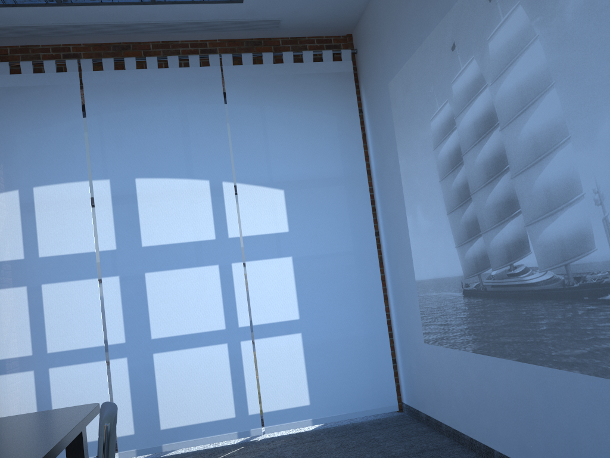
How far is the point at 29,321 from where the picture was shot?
4.75m

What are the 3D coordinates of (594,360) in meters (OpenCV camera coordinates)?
(1.42, 0.54, 2.59)

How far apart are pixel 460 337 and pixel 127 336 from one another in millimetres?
2963

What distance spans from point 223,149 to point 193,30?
120 cm

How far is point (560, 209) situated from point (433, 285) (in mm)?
1714

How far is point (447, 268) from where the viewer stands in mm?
4047

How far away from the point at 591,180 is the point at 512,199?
0.65m

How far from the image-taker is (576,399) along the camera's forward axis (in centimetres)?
276

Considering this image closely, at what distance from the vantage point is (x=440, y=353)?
4342 millimetres

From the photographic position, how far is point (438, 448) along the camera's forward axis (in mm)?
4111

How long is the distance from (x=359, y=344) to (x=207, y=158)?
2378 mm

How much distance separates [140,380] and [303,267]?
73.1 inches

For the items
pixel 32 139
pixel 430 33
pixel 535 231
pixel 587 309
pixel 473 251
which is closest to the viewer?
pixel 587 309

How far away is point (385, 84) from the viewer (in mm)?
4885

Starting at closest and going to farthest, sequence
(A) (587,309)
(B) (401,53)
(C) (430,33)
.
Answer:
(A) (587,309), (C) (430,33), (B) (401,53)

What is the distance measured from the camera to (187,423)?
16.1 feet

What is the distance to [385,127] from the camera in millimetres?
4998

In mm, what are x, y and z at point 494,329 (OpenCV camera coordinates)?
(1247, 523, 3481)

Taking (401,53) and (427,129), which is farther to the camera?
(401,53)

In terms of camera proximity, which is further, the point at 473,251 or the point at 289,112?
the point at 289,112

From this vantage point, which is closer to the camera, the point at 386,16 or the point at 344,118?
the point at 386,16

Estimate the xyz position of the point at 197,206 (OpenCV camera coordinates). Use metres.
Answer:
(-1.04, -0.42, 5.12)

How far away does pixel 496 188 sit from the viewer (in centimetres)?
327
